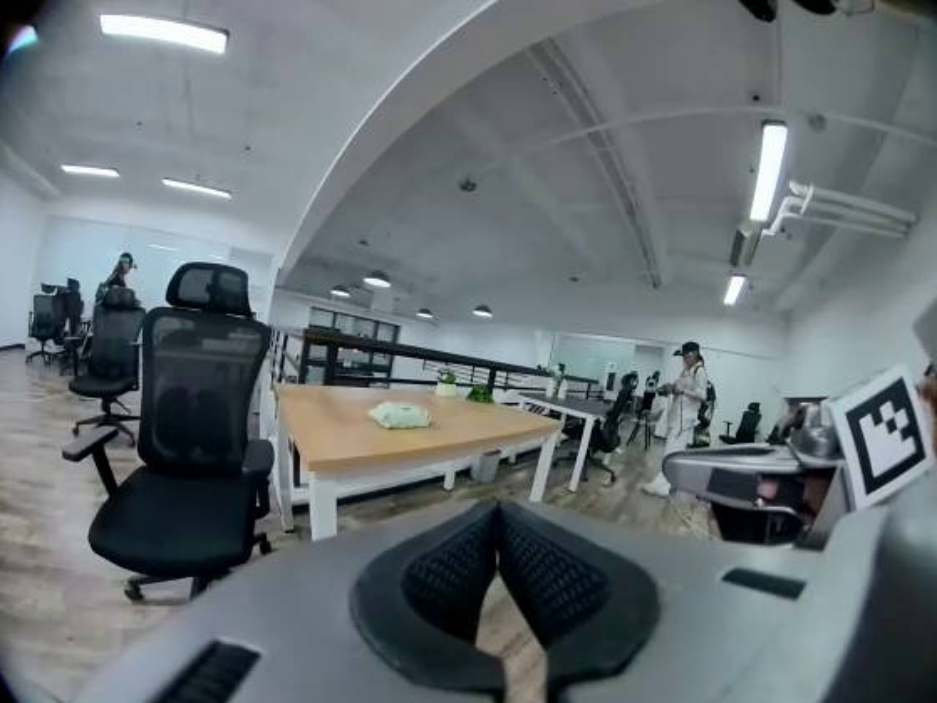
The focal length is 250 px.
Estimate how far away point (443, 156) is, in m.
2.669
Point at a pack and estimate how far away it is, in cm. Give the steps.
Pixel: (401, 416)
Edge pixels: (369, 415), (429, 415)
Apparent size = 429 − 369 = 60 px
Physical size ≈ 19.0 cm
Depth = focal length × physical size / apparent size = 250 × 19.0 / 60 = 79.2 cm
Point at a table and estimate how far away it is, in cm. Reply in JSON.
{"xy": [342, 433], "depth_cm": 60.9}
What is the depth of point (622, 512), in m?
1.842
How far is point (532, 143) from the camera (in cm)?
226.0
